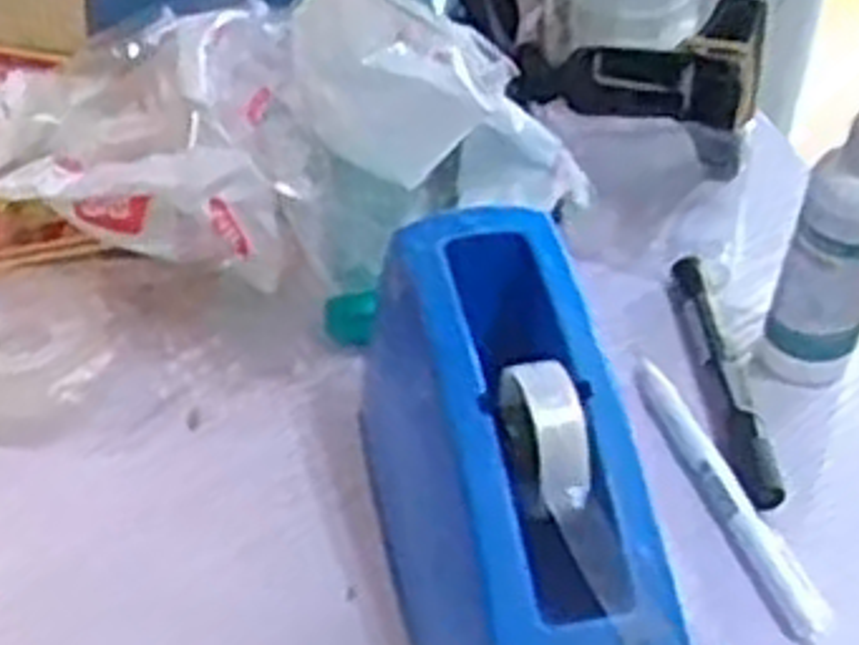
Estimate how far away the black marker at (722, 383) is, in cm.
59.6
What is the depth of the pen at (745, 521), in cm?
56.6
